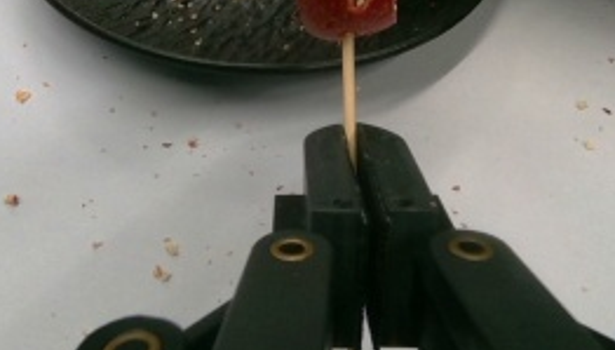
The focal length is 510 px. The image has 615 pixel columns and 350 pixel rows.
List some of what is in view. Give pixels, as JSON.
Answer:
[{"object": "thin wooden skewer", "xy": [350, 85]}]

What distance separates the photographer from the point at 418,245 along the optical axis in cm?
7.7

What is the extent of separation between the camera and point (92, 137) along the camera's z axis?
0.171 meters

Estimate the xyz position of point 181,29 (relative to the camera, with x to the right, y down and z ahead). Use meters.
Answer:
(-0.045, -0.052, 0.177)

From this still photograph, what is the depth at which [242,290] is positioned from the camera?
6.5cm

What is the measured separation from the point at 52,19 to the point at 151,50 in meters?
0.067

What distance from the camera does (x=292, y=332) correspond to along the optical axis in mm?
58

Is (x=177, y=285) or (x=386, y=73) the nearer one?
(x=177, y=285)

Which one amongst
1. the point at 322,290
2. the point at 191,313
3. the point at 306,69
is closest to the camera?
the point at 322,290

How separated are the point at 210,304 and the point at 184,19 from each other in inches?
4.00

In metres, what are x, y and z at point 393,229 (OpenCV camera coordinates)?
(0.013, 0.008, 0.076)

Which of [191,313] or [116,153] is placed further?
[116,153]

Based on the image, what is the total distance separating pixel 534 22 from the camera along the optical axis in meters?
0.219

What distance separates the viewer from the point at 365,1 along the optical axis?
9.3 cm

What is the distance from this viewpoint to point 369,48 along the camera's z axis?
172 mm

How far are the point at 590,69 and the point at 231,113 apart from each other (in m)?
0.146

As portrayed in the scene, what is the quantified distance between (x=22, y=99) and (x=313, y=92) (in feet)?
0.343

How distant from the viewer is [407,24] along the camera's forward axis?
183 mm
